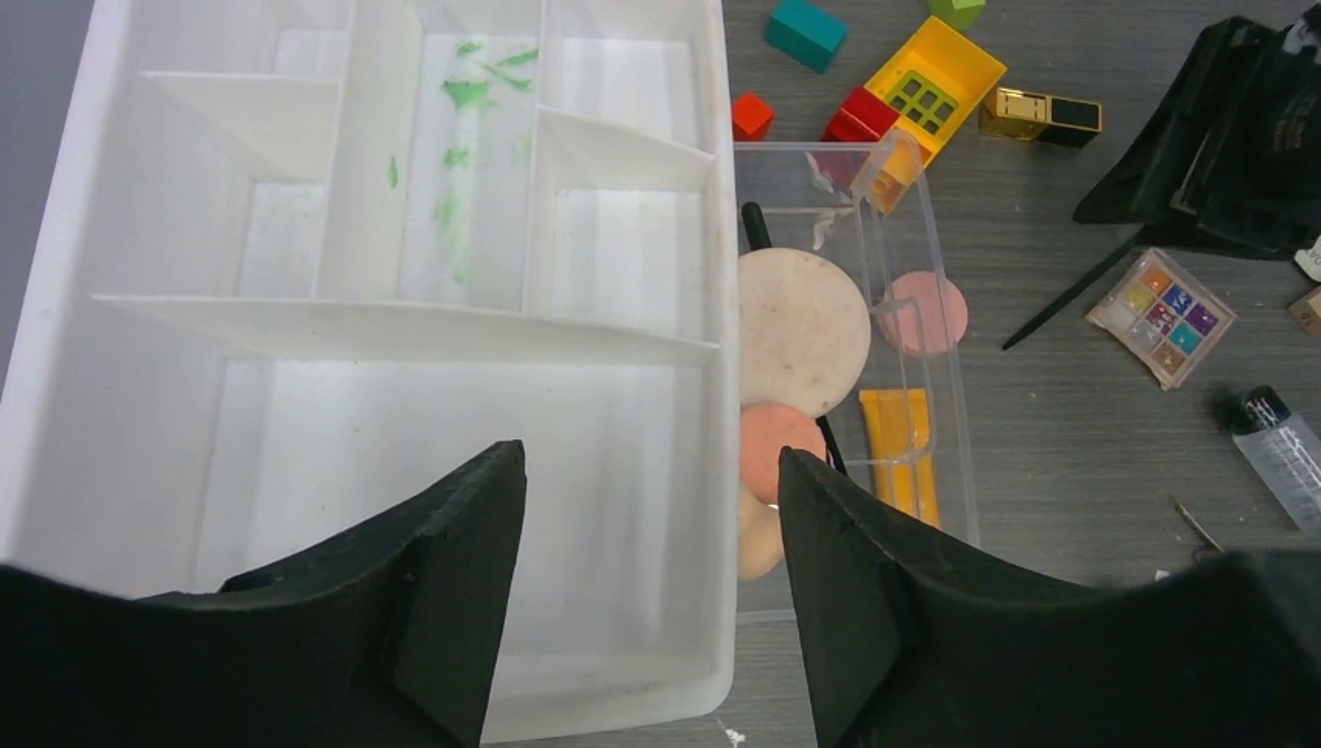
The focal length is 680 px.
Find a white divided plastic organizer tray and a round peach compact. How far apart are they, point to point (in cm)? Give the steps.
White divided plastic organizer tray: at (382, 265), depth ≈ 20.9 cm
Round peach compact: at (804, 331), depth ≈ 32.7 cm
Offset in the image plane ≈ 15.7 cm
Depth offset = 32.7 - 20.9 = 11.8 cm
Total distance = √(offset in the image plane² + depth offset²) = √(15.7² + 11.8²) = 19.6 cm
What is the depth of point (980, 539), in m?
0.410
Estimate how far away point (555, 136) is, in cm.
20.7
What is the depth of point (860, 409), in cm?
42.5
